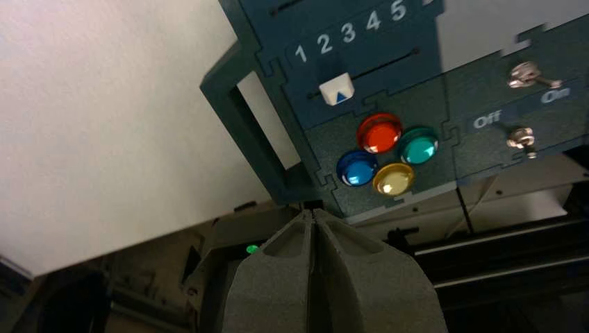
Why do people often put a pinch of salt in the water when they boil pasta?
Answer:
It seasons the pasta as it cooks, giving it more flavor.
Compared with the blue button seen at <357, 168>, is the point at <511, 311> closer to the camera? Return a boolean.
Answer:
false
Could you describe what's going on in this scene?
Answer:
A dark control panel with a handle, a numbered slider, colored round buttons and metal toggle switches sits at the edge of a plain white surface. Gray gripper fingers reach in from the bottom of the view. The background below is dark and cluttered, with what look like rails or beams at the lower right.
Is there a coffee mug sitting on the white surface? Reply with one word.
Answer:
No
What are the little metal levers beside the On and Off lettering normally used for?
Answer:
They are toggle switches, normally flipped to turn something on or off.
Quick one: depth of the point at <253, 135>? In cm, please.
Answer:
roughly 21.5 centimeters
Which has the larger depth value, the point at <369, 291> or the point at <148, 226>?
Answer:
the point at <148, 226>
